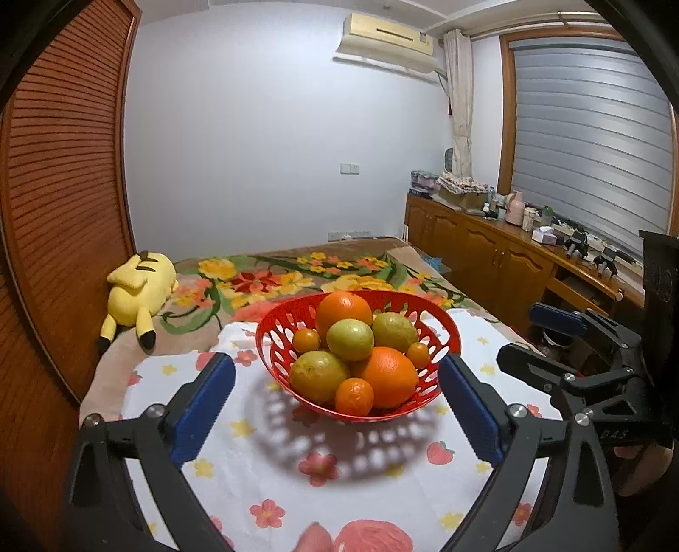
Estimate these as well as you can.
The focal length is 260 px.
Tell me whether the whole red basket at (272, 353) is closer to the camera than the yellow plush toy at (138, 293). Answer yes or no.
Yes

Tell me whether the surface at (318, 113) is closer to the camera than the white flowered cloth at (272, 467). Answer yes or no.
No

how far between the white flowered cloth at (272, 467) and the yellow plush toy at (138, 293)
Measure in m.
Approximately 0.786 metres

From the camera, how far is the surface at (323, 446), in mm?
Approximately 255 millimetres

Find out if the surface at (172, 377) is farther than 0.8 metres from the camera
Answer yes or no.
No

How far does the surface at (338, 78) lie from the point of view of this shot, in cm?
Approximately 159.8 centimetres

